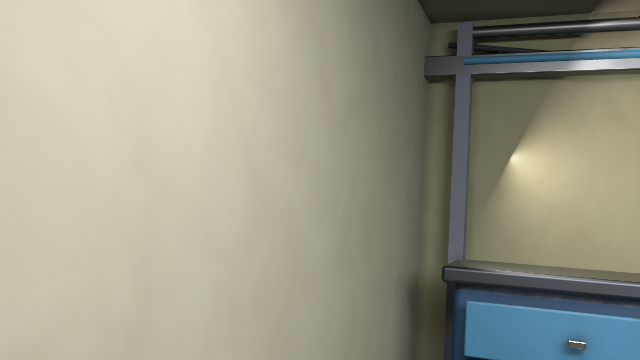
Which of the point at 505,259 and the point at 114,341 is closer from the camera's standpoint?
the point at 114,341

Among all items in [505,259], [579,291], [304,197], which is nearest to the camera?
[304,197]

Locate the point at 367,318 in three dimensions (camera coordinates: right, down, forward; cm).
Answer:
(19.4, 56.6, 233.1)

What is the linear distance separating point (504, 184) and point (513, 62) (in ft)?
2.190

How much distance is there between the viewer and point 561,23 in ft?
9.909

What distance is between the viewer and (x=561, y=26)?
9.898 feet

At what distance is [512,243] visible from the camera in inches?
123.76

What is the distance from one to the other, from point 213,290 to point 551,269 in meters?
2.095

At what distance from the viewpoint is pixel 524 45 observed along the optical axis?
319.5cm

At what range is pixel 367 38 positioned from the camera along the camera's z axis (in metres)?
2.202

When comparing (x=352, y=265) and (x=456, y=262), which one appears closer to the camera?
(x=352, y=265)

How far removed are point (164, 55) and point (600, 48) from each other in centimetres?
261.2

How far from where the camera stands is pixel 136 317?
0.983m

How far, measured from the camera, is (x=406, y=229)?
296.1 centimetres

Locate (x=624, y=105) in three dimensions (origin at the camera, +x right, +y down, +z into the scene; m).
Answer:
(1.598, -0.391, 2.993)

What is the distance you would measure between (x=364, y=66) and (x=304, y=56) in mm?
592

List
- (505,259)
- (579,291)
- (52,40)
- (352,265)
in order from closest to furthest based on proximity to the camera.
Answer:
(52,40) < (352,265) < (579,291) < (505,259)

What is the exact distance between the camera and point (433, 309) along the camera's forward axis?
3.271 m

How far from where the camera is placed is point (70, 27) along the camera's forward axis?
2.707 ft

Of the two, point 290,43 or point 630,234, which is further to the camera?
point 630,234

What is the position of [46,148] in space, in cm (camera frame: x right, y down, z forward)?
(-38.0, -4.4, 79.2)

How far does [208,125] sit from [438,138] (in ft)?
7.704

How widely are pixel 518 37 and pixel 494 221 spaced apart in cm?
104.4
